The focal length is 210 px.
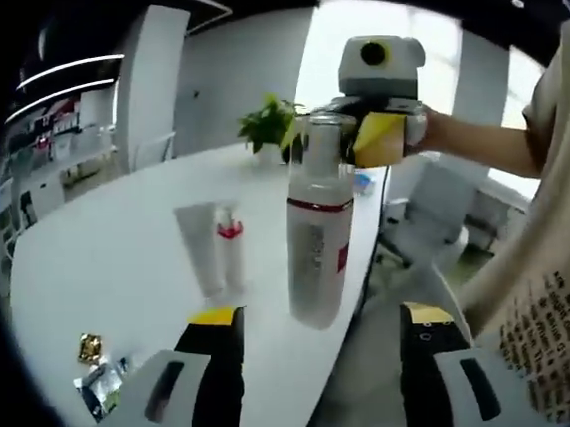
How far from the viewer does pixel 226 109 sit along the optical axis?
8.532 ft

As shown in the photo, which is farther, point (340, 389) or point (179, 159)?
point (179, 159)

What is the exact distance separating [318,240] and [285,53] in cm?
277.4

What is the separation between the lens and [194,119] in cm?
279.4

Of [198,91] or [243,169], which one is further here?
[198,91]

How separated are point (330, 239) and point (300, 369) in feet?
0.844

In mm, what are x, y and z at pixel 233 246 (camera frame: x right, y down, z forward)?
(-82, 51, 321)

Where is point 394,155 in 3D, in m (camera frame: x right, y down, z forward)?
(0.049, -0.027, 0.085)

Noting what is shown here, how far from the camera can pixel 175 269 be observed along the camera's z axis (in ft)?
1.302

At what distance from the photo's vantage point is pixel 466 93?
49.30 inches

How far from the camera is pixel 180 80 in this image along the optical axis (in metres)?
2.568

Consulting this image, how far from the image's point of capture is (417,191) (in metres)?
1.276

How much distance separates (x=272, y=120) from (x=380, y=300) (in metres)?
0.925

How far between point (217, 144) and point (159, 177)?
7.207 feet

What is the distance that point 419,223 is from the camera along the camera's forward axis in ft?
4.076

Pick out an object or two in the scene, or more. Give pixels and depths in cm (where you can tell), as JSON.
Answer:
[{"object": "forearm", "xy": [478, 147]}, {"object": "red band", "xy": [320, 207]}, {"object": "white squeeze tube", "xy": [196, 261], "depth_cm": 27.4}, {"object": "red cap", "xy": [231, 231], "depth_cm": 31.4}, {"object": "round white table", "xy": [105, 241]}, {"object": "small gold foil sachet", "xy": [89, 348]}]

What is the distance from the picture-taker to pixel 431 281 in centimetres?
22.7

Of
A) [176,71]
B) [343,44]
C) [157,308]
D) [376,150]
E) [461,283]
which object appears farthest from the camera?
[176,71]
